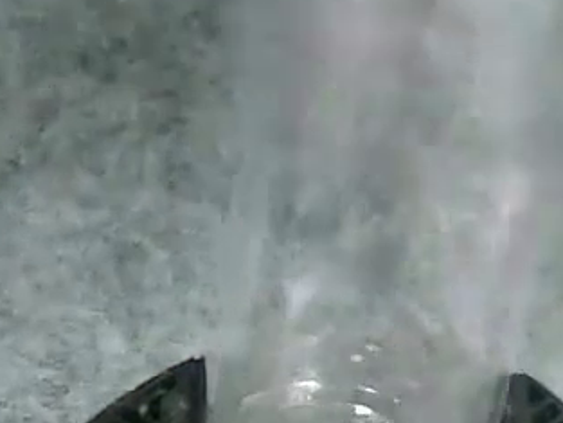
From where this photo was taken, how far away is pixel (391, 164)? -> Approx. 13.6 centimetres.
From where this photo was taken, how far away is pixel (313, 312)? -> Approx. 14.3 centimetres.
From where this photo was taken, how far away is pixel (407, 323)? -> Approx. 14.5 centimetres.
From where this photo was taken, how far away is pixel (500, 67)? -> Approx. 13.3 centimetres.
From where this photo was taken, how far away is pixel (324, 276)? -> Approx. 14.2 centimetres.
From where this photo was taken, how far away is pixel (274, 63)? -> Approx. 13.1 centimetres.
